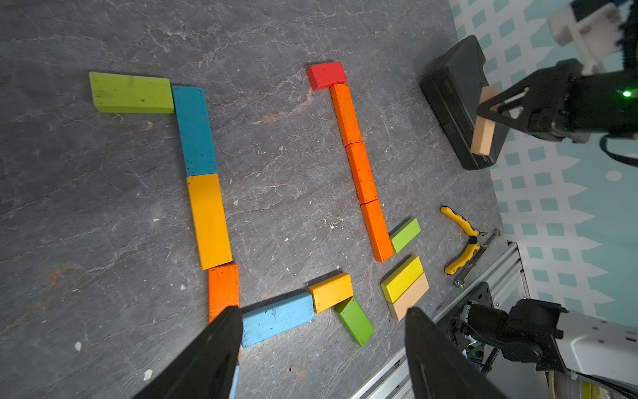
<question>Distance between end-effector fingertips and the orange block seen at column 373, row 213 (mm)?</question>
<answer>~266 mm</answer>
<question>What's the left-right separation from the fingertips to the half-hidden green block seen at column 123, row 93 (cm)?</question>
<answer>18.5 cm to the left</answer>
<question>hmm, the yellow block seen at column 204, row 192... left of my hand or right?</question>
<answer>left</answer>
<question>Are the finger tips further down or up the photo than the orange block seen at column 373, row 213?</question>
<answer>down</answer>
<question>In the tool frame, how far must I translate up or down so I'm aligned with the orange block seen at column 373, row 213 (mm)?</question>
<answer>95 mm down</answer>
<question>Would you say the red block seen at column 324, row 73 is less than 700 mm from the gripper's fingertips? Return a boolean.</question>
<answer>true</answer>
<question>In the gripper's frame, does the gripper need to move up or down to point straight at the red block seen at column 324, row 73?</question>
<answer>up</answer>
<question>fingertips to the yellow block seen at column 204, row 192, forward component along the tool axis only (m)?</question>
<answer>~0.145 m</answer>
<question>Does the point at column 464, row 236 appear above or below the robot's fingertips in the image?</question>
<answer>above</answer>
